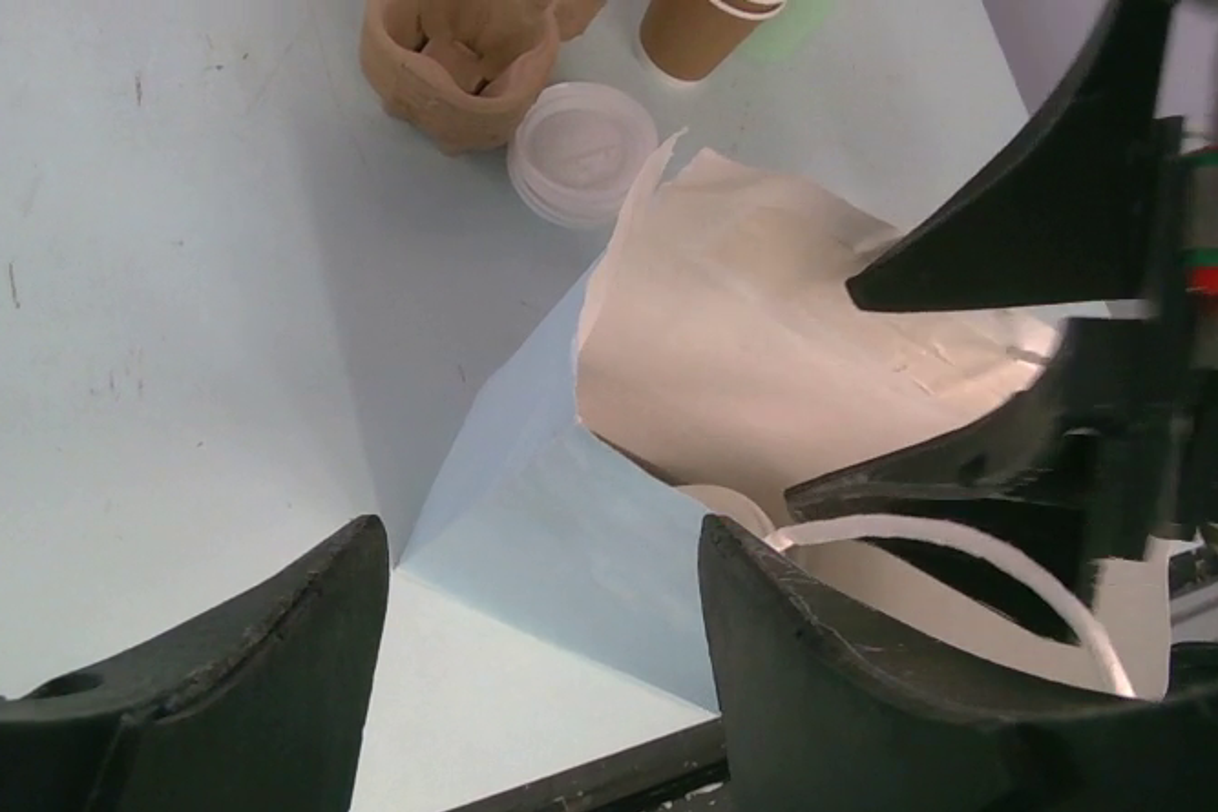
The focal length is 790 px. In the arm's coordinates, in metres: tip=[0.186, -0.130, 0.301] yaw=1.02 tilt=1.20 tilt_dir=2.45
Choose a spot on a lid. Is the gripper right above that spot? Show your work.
Lid: pixel (587, 137)
Going straight down, the gripper lands at: (355, 627)
Offset right in the image: about 0.126 m
Offset up in the image: about 0.315 m
Image right, in the arm's axes = (cos(yaw), sin(yaw)) = (cos(1.02), sin(1.02)) = (0.523, 0.852)
Image up, in the arm's axes = (-sin(yaw), cos(yaw)) = (-0.852, 0.523)
Move = offset right * image right + offset up * image up = 0.126 * (0.523, 0.852) + 0.315 * (-0.852, 0.523) = (-0.202, 0.272) m
Goal = tip + move = (0.186, -0.130) + (-0.202, 0.272) = (-0.016, 0.142) m
Distance to move = sqrt((-0.202)^2 + 0.272^2) = 0.339 m
Lined up (within 0.02 m)? 0.339 >= 0.02, so no
